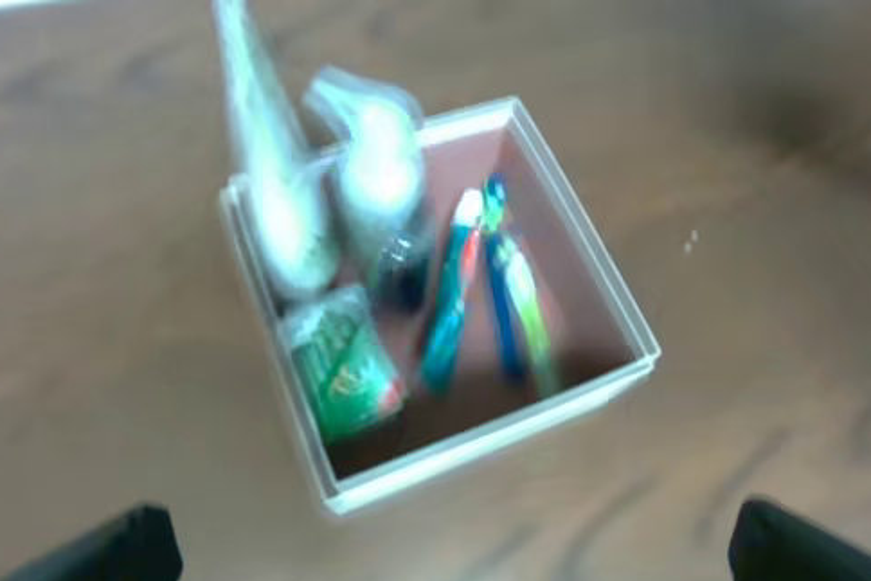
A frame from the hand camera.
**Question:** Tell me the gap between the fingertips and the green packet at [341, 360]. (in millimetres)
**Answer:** About 281 mm straight-line.

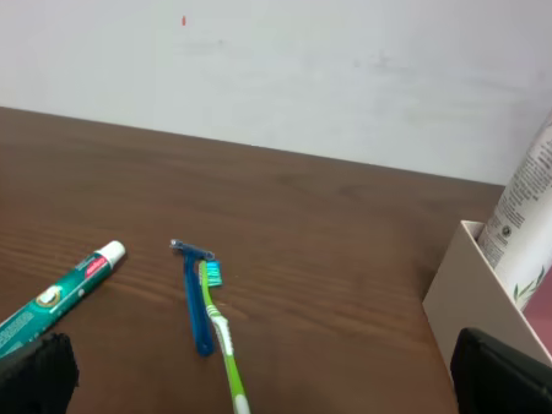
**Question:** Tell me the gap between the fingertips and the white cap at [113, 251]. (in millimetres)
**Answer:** About 278 mm straight-line.

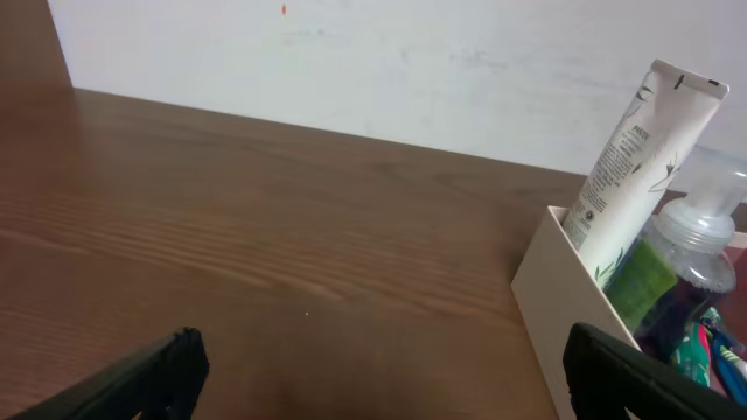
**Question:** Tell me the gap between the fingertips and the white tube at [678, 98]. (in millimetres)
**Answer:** About 240 mm straight-line.

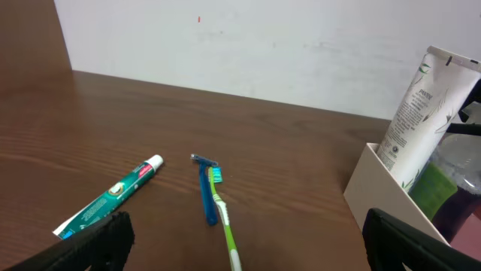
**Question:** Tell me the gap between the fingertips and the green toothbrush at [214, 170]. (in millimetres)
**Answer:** About 267 mm straight-line.

